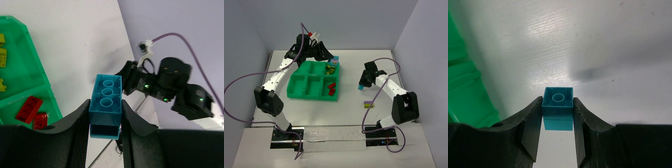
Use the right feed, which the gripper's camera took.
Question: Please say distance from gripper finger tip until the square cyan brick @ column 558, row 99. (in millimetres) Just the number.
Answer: 5

